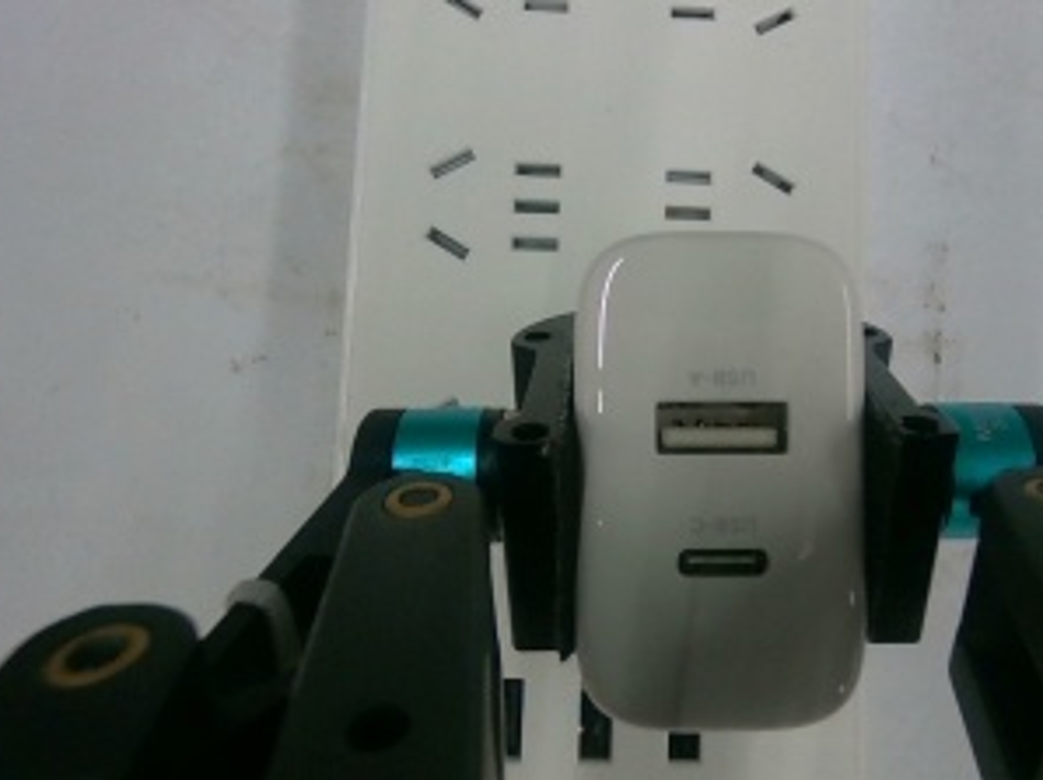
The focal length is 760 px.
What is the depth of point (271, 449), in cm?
14.9
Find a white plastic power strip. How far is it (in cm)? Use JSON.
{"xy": [579, 124], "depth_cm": 12.8}
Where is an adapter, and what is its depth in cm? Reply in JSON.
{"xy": [719, 393], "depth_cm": 9.0}
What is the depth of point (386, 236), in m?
0.12
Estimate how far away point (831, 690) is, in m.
0.09
